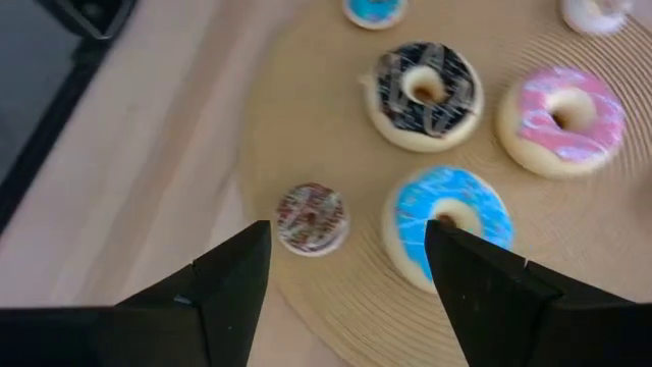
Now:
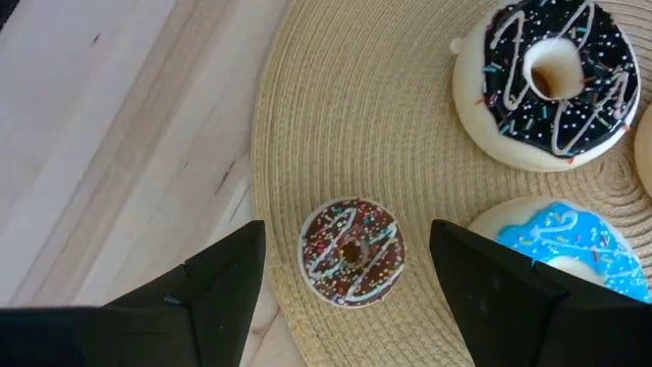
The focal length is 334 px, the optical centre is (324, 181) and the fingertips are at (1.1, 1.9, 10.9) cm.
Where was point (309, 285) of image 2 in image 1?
[282, 242]
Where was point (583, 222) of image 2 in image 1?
[457, 176]
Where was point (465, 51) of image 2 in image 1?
[367, 81]
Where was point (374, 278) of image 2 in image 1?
[325, 230]
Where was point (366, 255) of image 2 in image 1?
[319, 217]
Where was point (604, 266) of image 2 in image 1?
[472, 200]
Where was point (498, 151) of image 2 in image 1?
[398, 139]
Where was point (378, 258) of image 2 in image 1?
[327, 217]
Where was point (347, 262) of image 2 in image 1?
[308, 224]
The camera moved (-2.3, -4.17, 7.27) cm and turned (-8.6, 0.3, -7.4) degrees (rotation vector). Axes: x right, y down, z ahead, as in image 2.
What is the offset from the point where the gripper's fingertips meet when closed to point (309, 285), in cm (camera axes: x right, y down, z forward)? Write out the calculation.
Match in image 1: (282, 242)
Lens distortion: small
Without the rotation = (282, 242) rotated by (8.6, -0.3, 7.4) degrees = (277, 185)
Shift in y = 185 - 285 = -100 px
Pixels from centre = 185 - 181 = 4 px
Depth = (focal length × move down - pixels from centre × move ahead) / shift = (334 × (-4.17) - 4 × 7.27) / (-100) = (-1392.78 - 29.08) / (-100) = -1421.86 / (-100) = 14.2 cm
Right of the camera = (x - centre x) × depth / focal length = (309 - 324) × 14.2 / 334 = -0.6 cm
Down from the camera = (y - centre y) × depth / focal length = (285 - 181) × 14.2 / 334 = 4.4 cm
From the fingertips = (right, down, depth) - fingertips = (-0.6, 4.4, 14.2) - (1.1, 1.9, 10.9) = (-1.7, 2.5, 3.3) cm
Between the fingers? no
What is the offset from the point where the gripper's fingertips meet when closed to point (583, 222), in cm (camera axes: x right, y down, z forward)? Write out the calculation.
Match in image 1: (457, 176)
Lens distortion: small
Without the rotation = (457, 176) rotated by (8.6, -0.3, 7.4) degrees = (459, 143)
Shift in x = 459 - 583 = -124 px
Pixels from centre = 459 - 324 = 135 px
Depth = (focal length × move right - pixels from centre × move ahead) / shift = (334 × (-2.3) - 135 × 7.27) / (-124) = (-768.2 - 981.45) / (-124) = -1749.65 / (-124) = 14.1 cm
Right of the camera ≈ 11.1 cm
Down from the camera ≈ 1.8 cm
From the fingertips = (right, down, depth) - fingertips = (11.1, 1.8, 14.1) - (1.1, 1.9, 10.9) = (10.0, -0.1, 3.2) cm
Between the fingers? no
